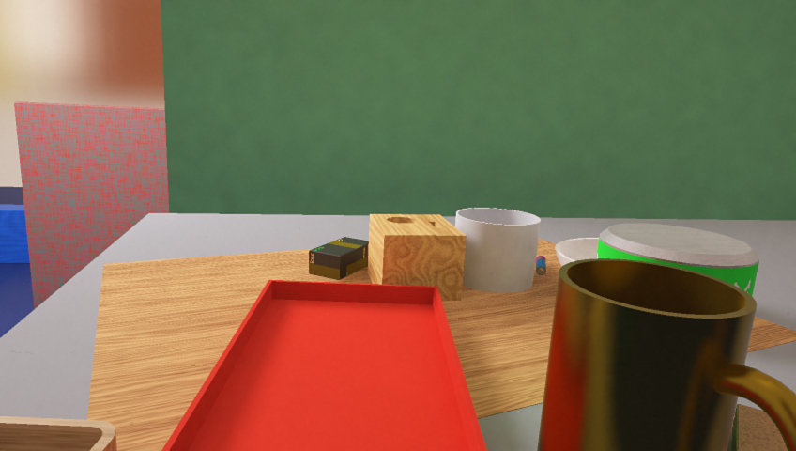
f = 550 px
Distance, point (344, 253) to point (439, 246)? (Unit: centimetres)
10.4 centimeters.
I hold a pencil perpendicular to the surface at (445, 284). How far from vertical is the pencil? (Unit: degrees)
90 degrees.
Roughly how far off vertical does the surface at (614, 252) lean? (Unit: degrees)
2 degrees.
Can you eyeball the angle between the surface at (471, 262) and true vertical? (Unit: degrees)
1 degree.
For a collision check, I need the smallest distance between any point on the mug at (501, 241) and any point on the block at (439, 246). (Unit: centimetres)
1.0 centimeters.
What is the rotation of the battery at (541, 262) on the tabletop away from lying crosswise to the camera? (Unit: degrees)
76 degrees.
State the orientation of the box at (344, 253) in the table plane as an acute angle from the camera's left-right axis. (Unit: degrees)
65 degrees.
